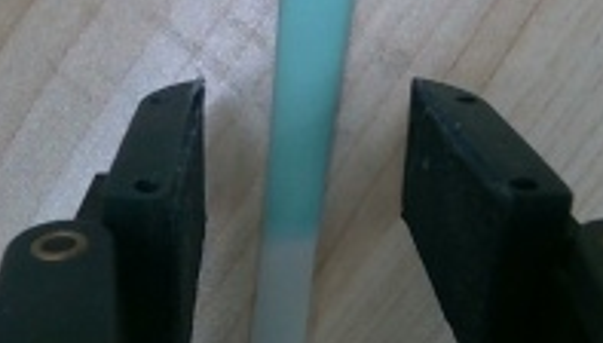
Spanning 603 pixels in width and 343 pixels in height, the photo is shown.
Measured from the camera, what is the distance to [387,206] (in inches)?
4.67

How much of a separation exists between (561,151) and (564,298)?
5.1 centimetres

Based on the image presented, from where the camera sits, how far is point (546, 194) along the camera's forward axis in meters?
0.07

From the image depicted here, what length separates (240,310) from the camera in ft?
0.39

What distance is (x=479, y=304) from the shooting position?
79 mm

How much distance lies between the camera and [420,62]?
0.12 m

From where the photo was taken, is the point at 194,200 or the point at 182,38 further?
the point at 182,38

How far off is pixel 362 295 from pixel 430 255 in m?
0.03

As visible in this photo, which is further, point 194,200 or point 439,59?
point 439,59

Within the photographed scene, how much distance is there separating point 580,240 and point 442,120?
0.073 ft

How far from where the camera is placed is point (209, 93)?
118mm

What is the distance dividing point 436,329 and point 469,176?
1.93 inches

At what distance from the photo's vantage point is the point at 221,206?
0.12 meters

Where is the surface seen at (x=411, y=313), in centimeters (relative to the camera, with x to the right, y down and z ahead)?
(1.8, 2.4, 12.0)

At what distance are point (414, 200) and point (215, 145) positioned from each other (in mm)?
36

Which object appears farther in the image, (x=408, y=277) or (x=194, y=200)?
(x=408, y=277)

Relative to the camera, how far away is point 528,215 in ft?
0.24

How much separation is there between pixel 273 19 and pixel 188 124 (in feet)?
0.13

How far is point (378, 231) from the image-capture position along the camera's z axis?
0.12 metres

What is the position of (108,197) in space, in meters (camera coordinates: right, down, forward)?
(-0.021, 0.003, 0.070)

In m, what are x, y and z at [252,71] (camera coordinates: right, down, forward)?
(-0.009, -0.018, 0.118)
